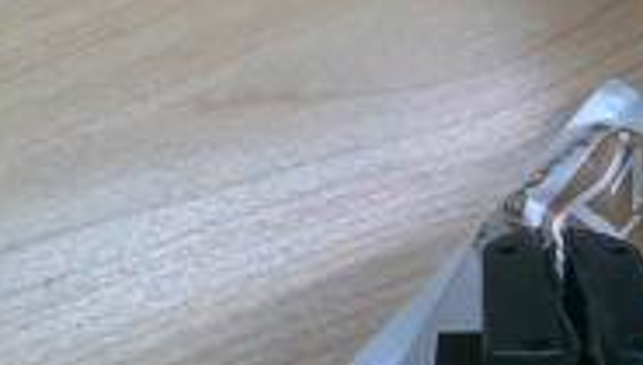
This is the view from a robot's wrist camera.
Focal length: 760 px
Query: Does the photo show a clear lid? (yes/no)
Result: No.
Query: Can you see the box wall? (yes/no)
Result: No.
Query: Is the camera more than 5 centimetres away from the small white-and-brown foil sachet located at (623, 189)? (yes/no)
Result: Yes.
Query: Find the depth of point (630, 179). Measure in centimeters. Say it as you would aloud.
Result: Eleven centimetres.
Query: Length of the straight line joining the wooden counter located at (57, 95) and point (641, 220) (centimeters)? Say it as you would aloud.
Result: Ten centimetres.
